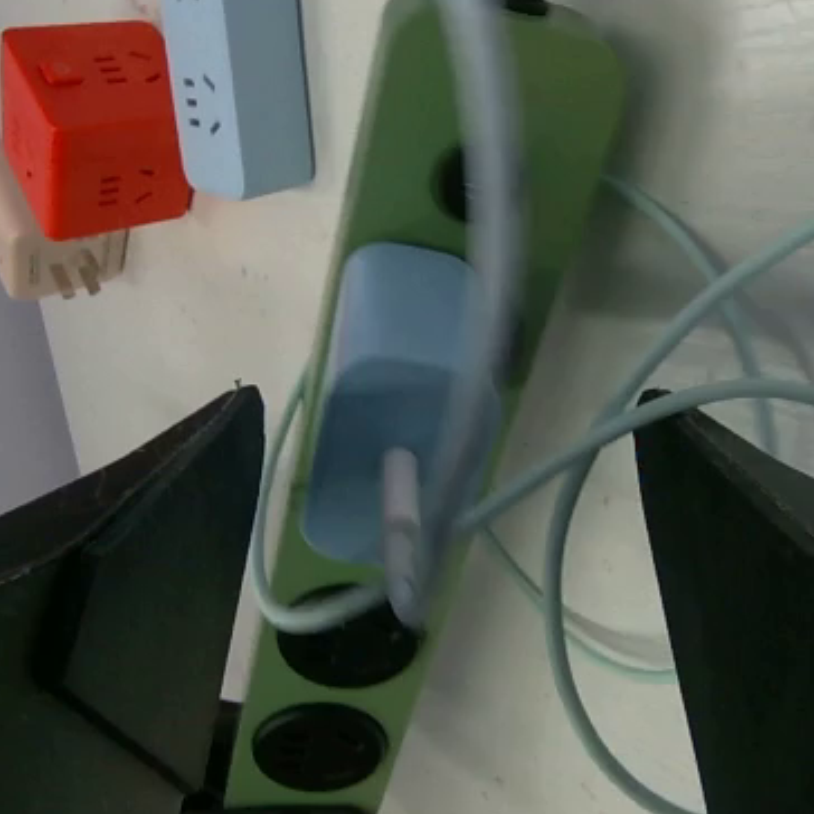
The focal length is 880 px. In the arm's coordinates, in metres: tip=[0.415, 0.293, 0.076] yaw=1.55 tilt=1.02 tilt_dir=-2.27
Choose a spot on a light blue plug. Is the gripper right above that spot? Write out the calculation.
Light blue plug: pixel (401, 314)
Going straight down, the gripper lands at: (458, 407)
Gap right in the picture ~ -0.013 m
Gap up in the picture ~ 0.014 m
Picture right, in the arm's axes = (cos(yaw), sin(yaw)) = (cos(1.55), sin(1.55)) = (0.021, 1.000)
Picture up, in the arm's axes = (-sin(yaw), cos(yaw)) = (-1.000, 0.021)
Move = gap right * picture right + gap up * picture up = -0.013 * (0.021, 1.000) + 0.014 * (-1.000, 0.021) = (-0.014, -0.013) m
Goal = tip + move = (0.415, 0.293) + (-0.014, -0.013) = (0.401, 0.280) m
Distance to move = sqrt((-0.014)**2 + (-0.013)**2) = 0.019 m
Lined up (within 0.02 m)? 0.019 < 0.02, so yes
